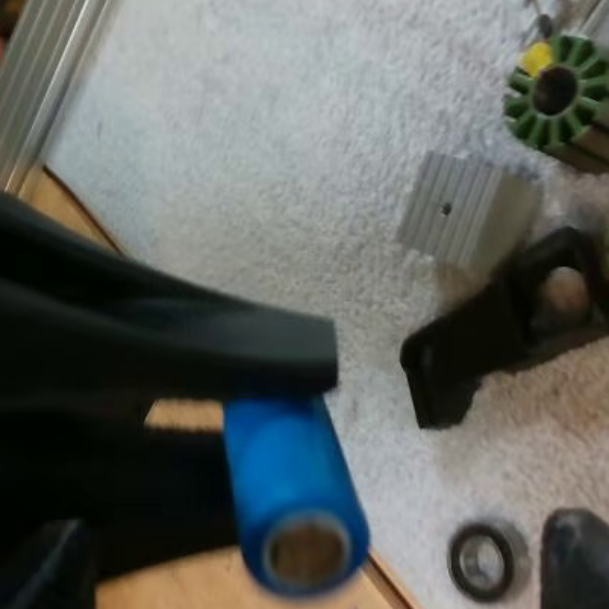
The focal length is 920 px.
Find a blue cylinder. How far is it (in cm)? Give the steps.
Location: (305, 535)
Edge pixels: (283, 401), (312, 594)
Apparent size = √((312 - 283)² + (594 - 401)²) = 195 px
True size ≈ 3.0 cm
Depth = focal length × true size / apparent size = 920 × 3.0 / 195 = 14.2 cm
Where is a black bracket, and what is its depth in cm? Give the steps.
Location: (506, 331)
Edge pixels: (408, 381), (602, 274)
Apparent size = √((602 - 408)² + (381 - 274)²) = 222 px
True size ≈ 9.0 cm
Depth = focal length × true size / apparent size = 920 × 9.0 / 222 = 37.3 cm
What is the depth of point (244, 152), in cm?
49.0
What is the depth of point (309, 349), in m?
0.15
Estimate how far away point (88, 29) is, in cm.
60.4
